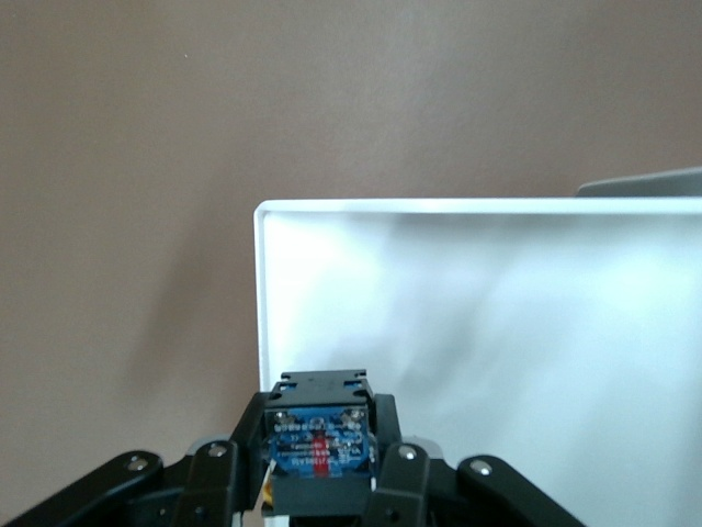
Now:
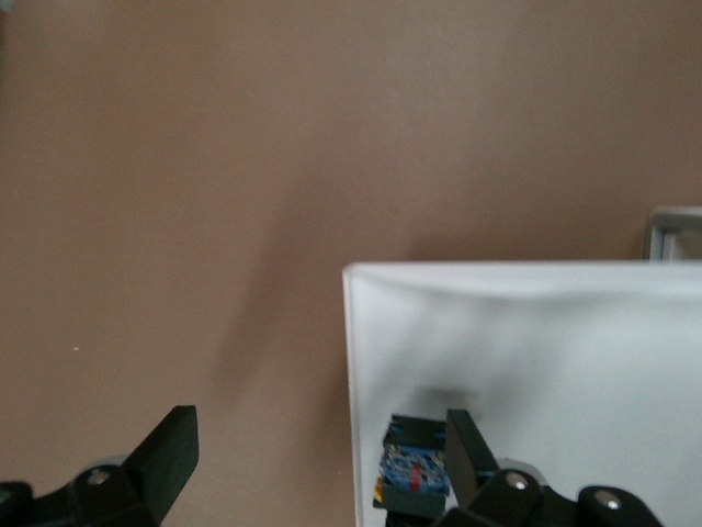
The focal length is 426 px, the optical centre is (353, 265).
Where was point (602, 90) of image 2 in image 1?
[530, 64]
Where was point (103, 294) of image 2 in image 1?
[15, 261]
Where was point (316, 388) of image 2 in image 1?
[243, 364]
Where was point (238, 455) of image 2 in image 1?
[158, 438]
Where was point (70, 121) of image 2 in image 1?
out of view
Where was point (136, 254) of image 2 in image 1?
[54, 217]
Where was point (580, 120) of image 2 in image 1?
[510, 92]
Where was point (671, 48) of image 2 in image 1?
[592, 28]
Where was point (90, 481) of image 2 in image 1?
on the gripper
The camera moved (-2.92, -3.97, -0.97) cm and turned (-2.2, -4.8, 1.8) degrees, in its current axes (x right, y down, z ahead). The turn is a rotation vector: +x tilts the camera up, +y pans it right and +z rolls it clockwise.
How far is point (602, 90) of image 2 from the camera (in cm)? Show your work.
Same point in image 1: (530, 64)
Lens distortion: small
Without the rotation = (530, 64) rotated by (2.2, 4.8, -1.8) degrees = (570, 29)
Shift in y = 29 − 90 = -61 px
Pixels from centre = 29 − 265 = -236 px
Depth = (focal length × move down − pixels from centre × move ahead) ÷ shift = (426 × (-3.97) − (-236) × (-0.97)) ÷ (-61) = (-1691.22 − 228.92) ÷ (-61) = -1920.14 ÷ (-61) = 31.5 cm
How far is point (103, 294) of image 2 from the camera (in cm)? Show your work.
Same point in image 1: (15, 261)
Lens distortion: small
Without the rotation = (15, 261) rotated by (2.2, 4.8, -1.8) degrees = (69, 255)
Shift in y = 255 − 294 = -39 px
Pixels from centre = 255 − 265 = -10 px
Depth = (focal length × move down − pixels from centre × move ahead) ÷ shift = (426 × (-3.97) − (-10) × (-0.97)) ÷ (-39) = (-1691.22 − 9.7) ÷ (-39) = -1700.92 ÷ (-39) = 43.6 cm
